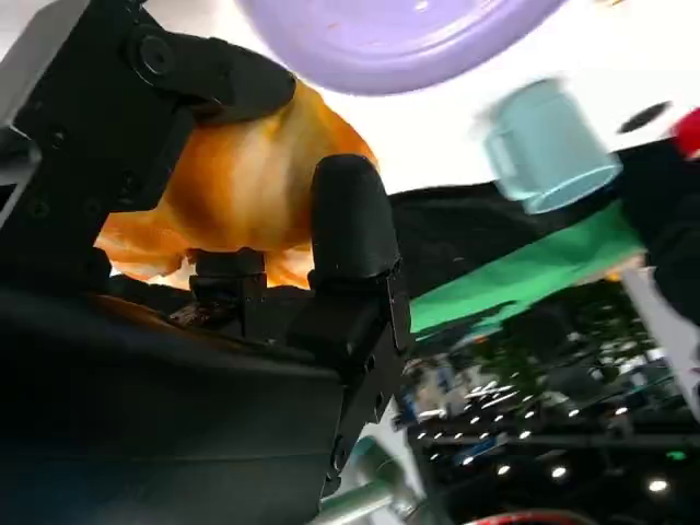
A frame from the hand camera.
Input: Depth estimate for point x=365, y=102, please. Give it in m.
Output: 0.315 m.
Input: How far away from the viewer does point x=448, y=85 sit in m?
Output: 0.329 m.
Input: What depth does the camera see point x=359, y=56 at in m?
Output: 0.252 m.
Input: What is the distance between the camera and point x=493, y=73 in m?
Output: 0.334 m.
Input: Work out how far point x=301, y=18 is from point x=359, y=56. Give it in m.
Output: 0.047 m.
Input: Distance of point x=683, y=478 from the lens in m?
Output: 3.944 m.
